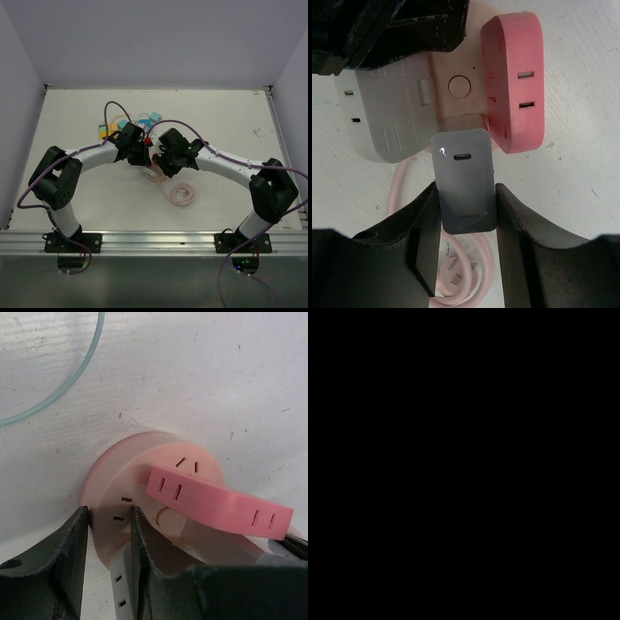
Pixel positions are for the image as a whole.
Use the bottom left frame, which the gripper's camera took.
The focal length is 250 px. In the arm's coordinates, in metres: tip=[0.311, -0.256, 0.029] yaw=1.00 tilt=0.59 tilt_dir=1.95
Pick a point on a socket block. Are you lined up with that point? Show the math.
Socket block: pixel (125, 472)
Where the gripper would land: (110, 509)
Offset right in the picture ≈ 0.009 m
Offset up in the picture ≈ 0.023 m
Picture right, in the arm's axes = (cos(yaw), sin(yaw)) = (cos(1.00), sin(1.00)) = (0.540, 0.841)
Picture up, in the arm's axes = (-sin(yaw), cos(yaw)) = (-0.841, 0.540)
Move = offset right * picture right + offset up * picture up = 0.009 * (0.540, 0.841) + 0.023 * (-0.841, 0.540) = (-0.014, 0.020) m
New position = tip + move = (0.311, -0.256) + (-0.014, 0.020) = (0.297, -0.236) m
Length of the move = sqrt((-0.014)^2 + 0.020^2) = 0.024 m
Lined up (within 0.02 m)? 0.024 >= 0.02, so no
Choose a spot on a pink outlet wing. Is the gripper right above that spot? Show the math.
Pink outlet wing: pixel (216, 498)
Where the gripper would land: (110, 509)
Offset right in the picture ≈ 0.026 m
Offset up in the picture ≈ 0.030 m
Picture right, in the arm's axes = (cos(yaw), sin(yaw)) = (cos(1.00), sin(1.00)) = (0.540, 0.841)
Picture up, in the arm's axes = (-sin(yaw), cos(yaw)) = (-0.841, 0.540)
Move = offset right * picture right + offset up * picture up = 0.026 * (0.540, 0.841) + 0.030 * (-0.841, 0.540) = (-0.011, 0.038) m
New position = tip + move = (0.311, -0.256) + (-0.011, 0.038) = (0.300, -0.218) m
Length of the move = sqrt((-0.011)^2 + 0.038^2) = 0.040 m
Lined up (within 0.02 m)? 0.040 >= 0.02, so no
